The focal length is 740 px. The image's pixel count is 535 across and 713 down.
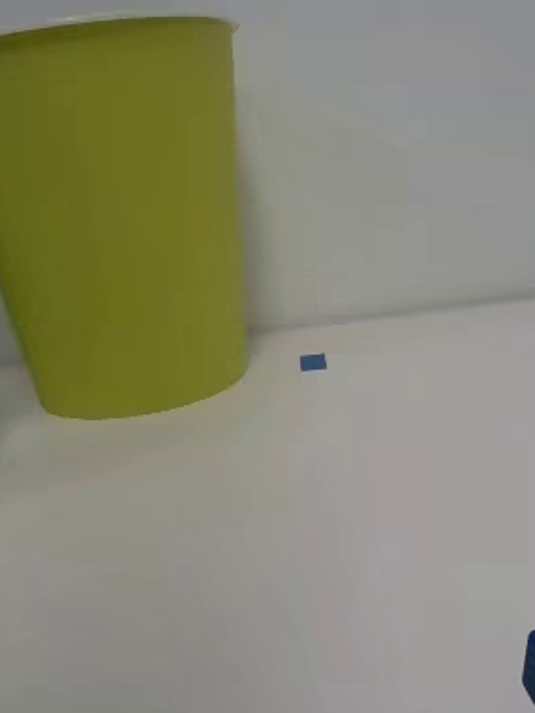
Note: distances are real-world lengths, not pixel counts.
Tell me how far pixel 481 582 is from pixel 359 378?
0.250m

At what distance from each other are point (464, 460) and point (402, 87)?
1.135ft

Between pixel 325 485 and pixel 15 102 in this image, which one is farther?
pixel 15 102

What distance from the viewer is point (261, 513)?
33.8 centimetres

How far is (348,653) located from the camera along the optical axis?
0.237 m

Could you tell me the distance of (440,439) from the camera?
1.287ft

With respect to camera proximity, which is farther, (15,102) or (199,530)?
(15,102)

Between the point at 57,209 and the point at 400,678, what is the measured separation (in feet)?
1.086

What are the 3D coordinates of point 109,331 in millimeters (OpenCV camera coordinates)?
(-99, -15, 467)

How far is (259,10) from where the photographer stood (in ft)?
1.885

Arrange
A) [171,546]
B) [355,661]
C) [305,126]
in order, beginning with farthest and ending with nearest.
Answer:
[305,126], [171,546], [355,661]

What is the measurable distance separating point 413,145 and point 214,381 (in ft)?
0.853

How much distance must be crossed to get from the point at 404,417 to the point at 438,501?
105 millimetres

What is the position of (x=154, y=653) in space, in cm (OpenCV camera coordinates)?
(-4.0, 10.5, 24.8)

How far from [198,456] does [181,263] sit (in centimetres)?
12.9

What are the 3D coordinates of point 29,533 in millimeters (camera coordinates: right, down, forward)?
(-115, 85, 344)

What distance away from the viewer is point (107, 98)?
0.421m

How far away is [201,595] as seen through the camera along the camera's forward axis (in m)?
0.279

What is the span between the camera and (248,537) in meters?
0.319

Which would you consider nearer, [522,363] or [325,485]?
[325,485]

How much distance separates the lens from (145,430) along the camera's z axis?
461 millimetres

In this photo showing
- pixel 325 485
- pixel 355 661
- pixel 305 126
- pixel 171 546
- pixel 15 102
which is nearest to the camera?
pixel 355 661

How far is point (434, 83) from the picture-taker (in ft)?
1.957
